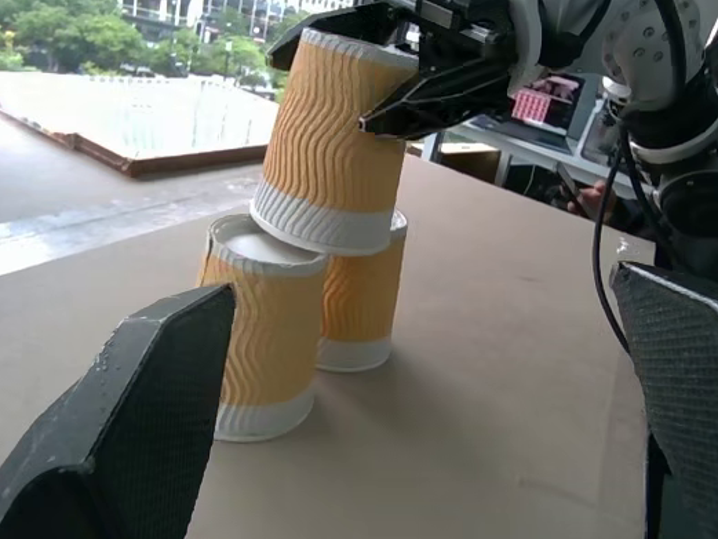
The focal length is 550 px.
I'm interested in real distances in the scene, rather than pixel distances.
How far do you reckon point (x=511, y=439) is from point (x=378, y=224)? 13.6 cm
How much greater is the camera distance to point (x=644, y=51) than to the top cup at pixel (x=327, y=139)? 6.2 cm
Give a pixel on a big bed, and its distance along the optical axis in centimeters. no big bed in view
